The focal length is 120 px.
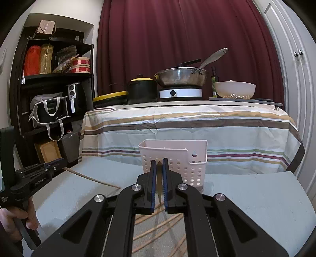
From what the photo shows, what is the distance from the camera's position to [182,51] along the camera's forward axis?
86.3cm

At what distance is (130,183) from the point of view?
1.253 feet

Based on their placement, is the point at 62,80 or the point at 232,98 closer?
the point at 232,98

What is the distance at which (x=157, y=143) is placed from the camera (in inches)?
14.50

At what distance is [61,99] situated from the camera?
659 mm

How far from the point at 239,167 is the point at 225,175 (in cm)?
12.7

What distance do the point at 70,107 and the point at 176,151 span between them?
0.936m

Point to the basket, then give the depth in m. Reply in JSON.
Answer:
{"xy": [178, 158], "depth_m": 0.295}

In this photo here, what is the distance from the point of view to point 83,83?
39.52 inches

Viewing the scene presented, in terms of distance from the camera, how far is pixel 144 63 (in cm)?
101.1

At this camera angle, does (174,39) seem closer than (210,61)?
No

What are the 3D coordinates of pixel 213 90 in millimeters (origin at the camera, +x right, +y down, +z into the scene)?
(391, -309, 761)

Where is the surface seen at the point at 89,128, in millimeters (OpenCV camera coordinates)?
(-501, -33, 766)

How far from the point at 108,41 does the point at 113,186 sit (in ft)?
4.619

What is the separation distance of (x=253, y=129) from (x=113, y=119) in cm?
66.7

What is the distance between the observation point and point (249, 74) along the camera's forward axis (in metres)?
0.683

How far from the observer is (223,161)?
1.479 ft

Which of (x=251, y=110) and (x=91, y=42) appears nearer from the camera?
(x=251, y=110)
